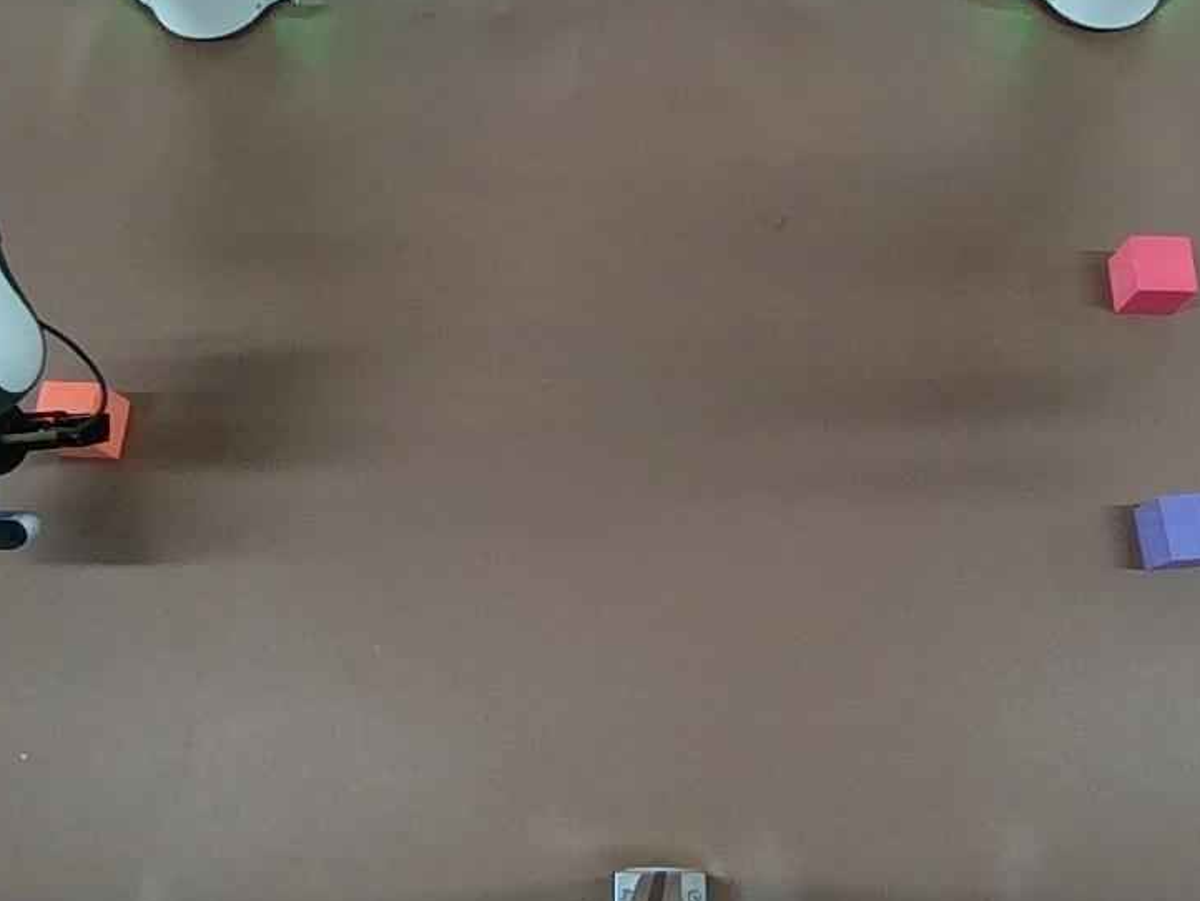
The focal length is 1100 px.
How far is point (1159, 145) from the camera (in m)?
1.219
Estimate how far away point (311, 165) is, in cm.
122.9
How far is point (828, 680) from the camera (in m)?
1.025
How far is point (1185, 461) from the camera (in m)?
1.093
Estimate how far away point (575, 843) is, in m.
0.976
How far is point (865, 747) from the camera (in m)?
1.001
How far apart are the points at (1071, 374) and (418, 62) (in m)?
0.807
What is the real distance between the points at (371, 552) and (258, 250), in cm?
36.5
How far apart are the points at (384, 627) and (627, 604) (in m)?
0.233
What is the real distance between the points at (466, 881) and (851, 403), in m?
0.577
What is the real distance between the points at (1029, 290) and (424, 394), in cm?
64.5
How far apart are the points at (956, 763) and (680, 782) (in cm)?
25.2
